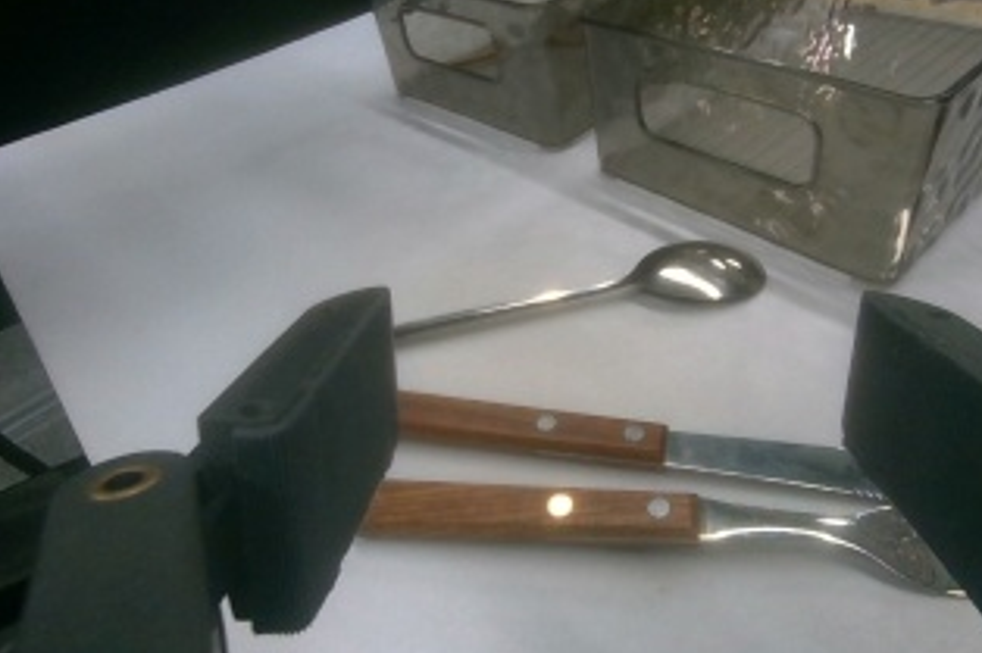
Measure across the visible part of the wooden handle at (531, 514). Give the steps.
True size ~ 1.3 cm
Opposite edges: (531, 538), (533, 488)
Apparent size = sqrt((533 - 531)**2 + (538 - 488)**2) = 50 px
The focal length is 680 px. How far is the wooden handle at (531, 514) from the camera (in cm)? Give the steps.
Depth = focal length * true size / apparent size = 680 * 1.3 / 50 = 17.7 cm
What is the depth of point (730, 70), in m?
0.25
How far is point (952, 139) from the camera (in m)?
0.22
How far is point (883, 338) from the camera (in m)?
0.09
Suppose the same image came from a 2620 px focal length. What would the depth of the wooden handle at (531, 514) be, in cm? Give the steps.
Depth = focal length * true size / apparent size = 2620 * 1.3 / 50 = 68.1 cm
